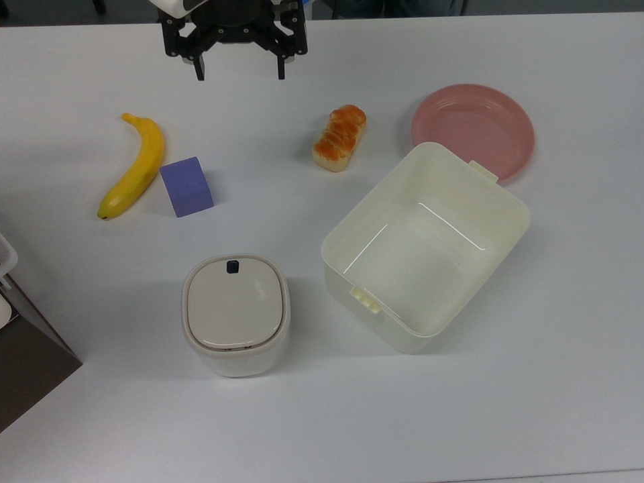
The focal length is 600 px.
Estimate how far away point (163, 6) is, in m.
0.49
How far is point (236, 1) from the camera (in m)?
0.55
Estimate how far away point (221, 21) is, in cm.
56.6
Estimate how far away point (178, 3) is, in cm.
49.0
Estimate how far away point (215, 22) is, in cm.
56.9
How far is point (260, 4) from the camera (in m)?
0.57
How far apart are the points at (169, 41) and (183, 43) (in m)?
0.02
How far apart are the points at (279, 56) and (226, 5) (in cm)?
11.2
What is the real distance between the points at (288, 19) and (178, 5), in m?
0.14
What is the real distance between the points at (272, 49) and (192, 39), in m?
0.09
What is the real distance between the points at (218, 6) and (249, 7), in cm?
2.9
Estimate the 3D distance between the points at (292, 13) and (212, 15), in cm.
8.3
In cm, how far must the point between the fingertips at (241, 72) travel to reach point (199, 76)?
4.8
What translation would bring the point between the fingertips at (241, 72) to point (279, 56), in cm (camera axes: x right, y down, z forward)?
4.7, -0.6, -4.4
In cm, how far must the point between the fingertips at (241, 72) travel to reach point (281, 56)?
6.5
